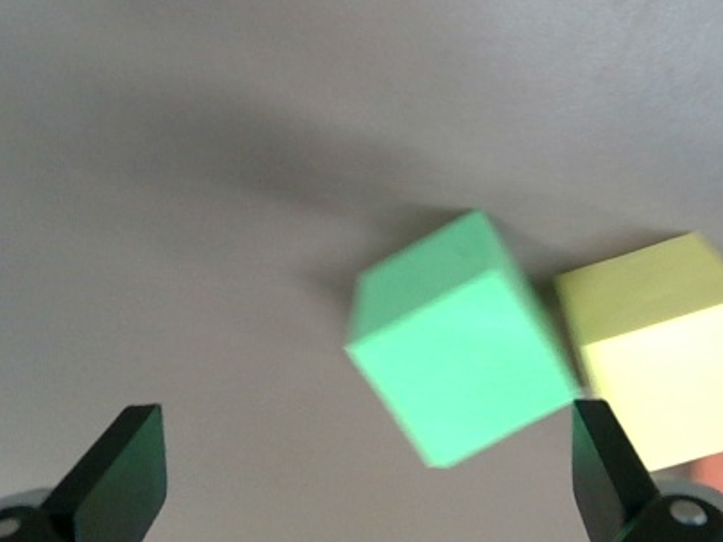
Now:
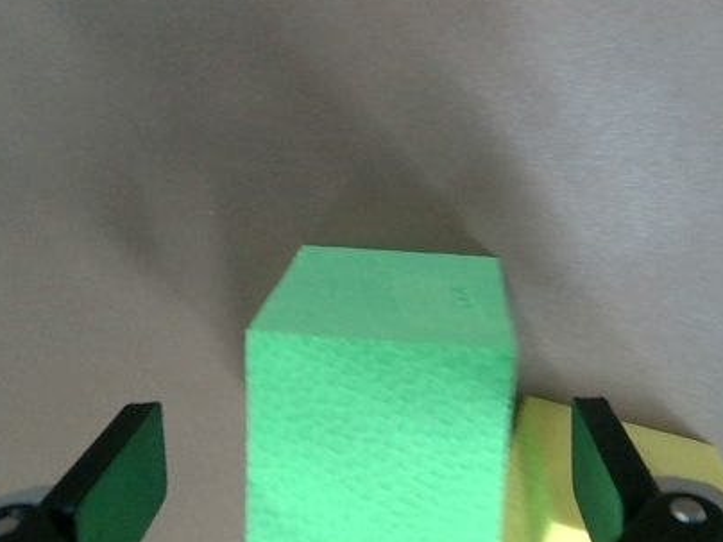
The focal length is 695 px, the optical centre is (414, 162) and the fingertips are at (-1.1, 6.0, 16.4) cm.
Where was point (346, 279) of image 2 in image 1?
[394, 283]
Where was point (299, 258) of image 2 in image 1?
[362, 285]
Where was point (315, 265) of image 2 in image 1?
[374, 284]
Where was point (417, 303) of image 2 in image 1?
[440, 272]
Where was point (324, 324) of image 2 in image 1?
[390, 318]
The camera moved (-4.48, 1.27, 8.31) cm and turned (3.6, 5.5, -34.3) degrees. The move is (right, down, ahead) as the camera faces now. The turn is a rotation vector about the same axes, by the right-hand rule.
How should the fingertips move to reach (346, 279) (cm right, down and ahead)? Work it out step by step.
Match in image 1: (394, 283)
Lens distortion: small
Corrected for the turn = (394, 283) rotated by (-3.6, -5.5, 34.3) degrees = (251, 275)
Shift in x = 251 - 346 = -95 px
Pixels from centre = 251 - 414 = -163 px
Depth = (focal length * move right - pixels from centre * move ahead) / shift = (695 * (-4.48) - (-163) * 8.31) / (-95) = (-3113.6 - (-1354.53)) / (-95) = -1759.07 / (-95) = 18.5 cm
Right of the camera = (x - centre x) * depth / focal length = (346 - 414) * 18.5 / 695 = -1.8 cm
Down from the camera = (y - centre y) * depth / focal length = (279 - 162) * 18.5 / 695 = 3.1 cm
Offset = (right, down, depth) - fingertips = (-1.8, 3.1, 18.5) - (-1.1, 6.0, 16.4) = (-0.7, -2.9, 2.1) cm
Between the fingers? no
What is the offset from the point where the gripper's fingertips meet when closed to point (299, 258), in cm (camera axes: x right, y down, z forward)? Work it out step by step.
Match in image 1: (362, 285)
Lens distortion: small
Corrected for the turn = (362, 285) rotated by (-3.6, -5.5, 34.3) degrees = (222, 258)
Shift in x = 222 - 299 = -77 px
Pixels from centre = 222 - 414 = -192 px
Depth = (focal length * move right - pixels from centre * move ahead) / shift = (695 * (-4.48) - (-192) * 8.31) / (-77) = (-3113.6 - (-1595.52)) / (-77) = -1518.08 / (-77) = 19.7 cm
Right of the camera = (x - centre x) * depth / focal length = (299 - 414) * 19.7 / 695 = -3.3 cm
Down from the camera = (y - centre y) * depth / focal length = (258 - 162) * 19.7 / 695 = 2.7 cm
Offset = (right, down, depth) - fingertips = (-3.3, 2.7, 19.7) - (-1.1, 6.0, 16.4) = (-2.2, -3.3, 3.3) cm
Between the fingers? no
